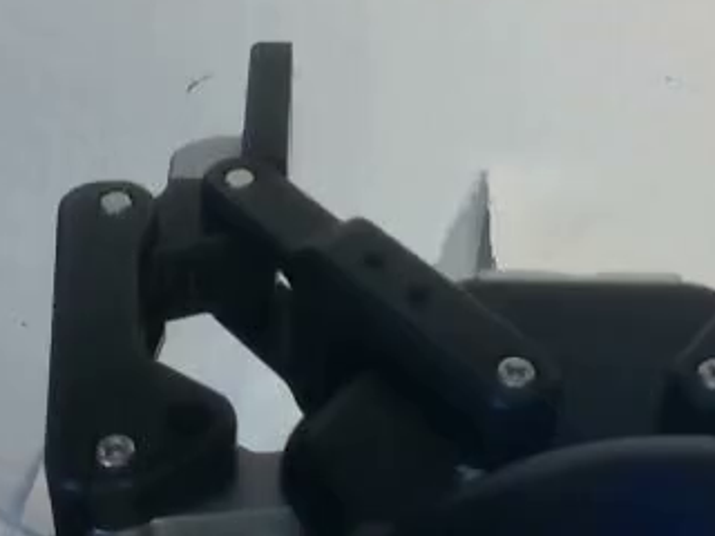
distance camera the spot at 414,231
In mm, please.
Its depth is about 736 mm.
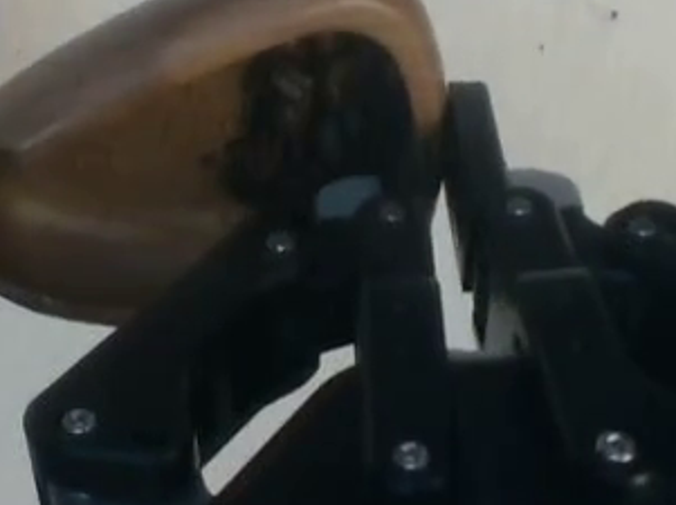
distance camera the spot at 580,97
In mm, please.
Its depth is about 524 mm.
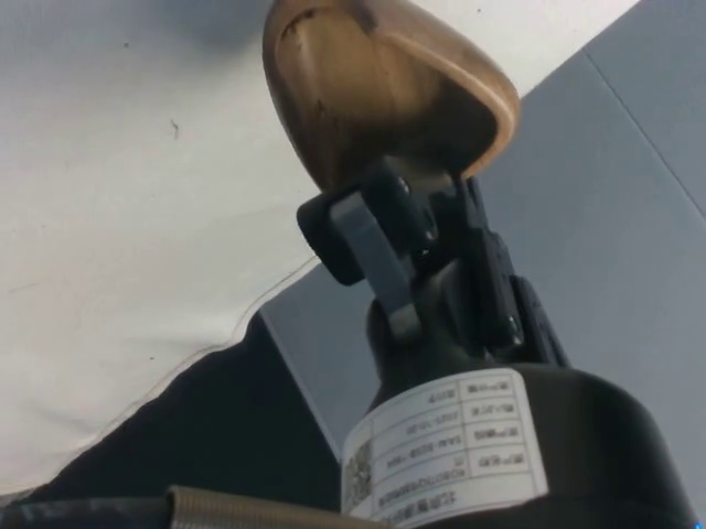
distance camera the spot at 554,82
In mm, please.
Its depth is about 1098 mm.
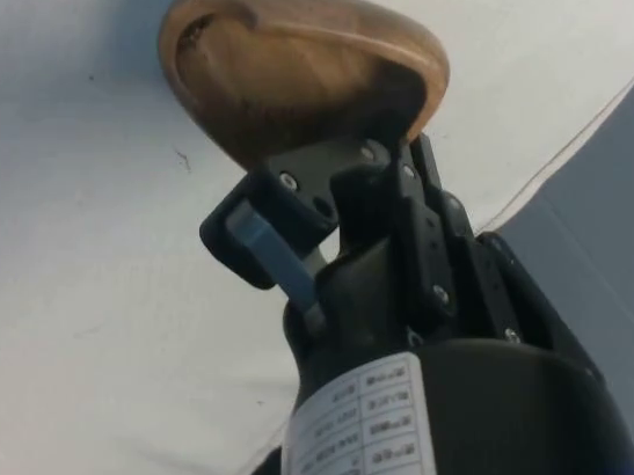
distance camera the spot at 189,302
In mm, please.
Its depth is about 408 mm.
